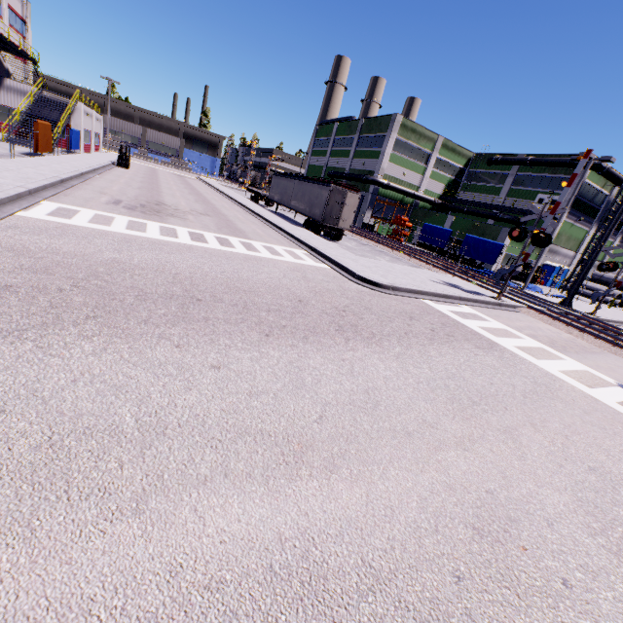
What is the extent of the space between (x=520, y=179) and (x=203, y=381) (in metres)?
51.4

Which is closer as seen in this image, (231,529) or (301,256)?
(231,529)

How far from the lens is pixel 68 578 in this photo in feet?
6.66

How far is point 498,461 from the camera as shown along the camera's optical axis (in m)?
4.36

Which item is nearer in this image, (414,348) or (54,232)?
(414,348)

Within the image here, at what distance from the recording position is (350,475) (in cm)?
344

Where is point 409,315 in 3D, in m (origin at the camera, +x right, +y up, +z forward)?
(3.16, -0.14, 10.07)

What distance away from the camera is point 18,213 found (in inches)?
350

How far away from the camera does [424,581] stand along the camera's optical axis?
261cm

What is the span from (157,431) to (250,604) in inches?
71.2

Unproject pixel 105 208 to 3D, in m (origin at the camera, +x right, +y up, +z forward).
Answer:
(-8.30, 4.14, 12.56)

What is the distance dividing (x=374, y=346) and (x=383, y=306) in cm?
358

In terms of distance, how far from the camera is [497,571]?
9.40 feet

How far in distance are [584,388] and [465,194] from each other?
48.6 meters

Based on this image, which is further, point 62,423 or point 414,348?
point 414,348

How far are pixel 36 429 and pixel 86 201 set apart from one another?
43.0 feet

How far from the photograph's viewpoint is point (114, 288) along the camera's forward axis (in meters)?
6.12

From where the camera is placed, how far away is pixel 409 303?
11.7 meters

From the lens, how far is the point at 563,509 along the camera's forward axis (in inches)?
151

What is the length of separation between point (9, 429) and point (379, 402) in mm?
4381

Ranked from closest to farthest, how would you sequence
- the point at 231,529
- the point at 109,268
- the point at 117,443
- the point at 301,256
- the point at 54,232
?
1. the point at 231,529
2. the point at 117,443
3. the point at 109,268
4. the point at 54,232
5. the point at 301,256

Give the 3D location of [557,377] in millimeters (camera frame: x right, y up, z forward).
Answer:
(6639, -1775, 8414)

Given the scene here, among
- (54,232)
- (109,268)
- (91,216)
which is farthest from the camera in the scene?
(91,216)
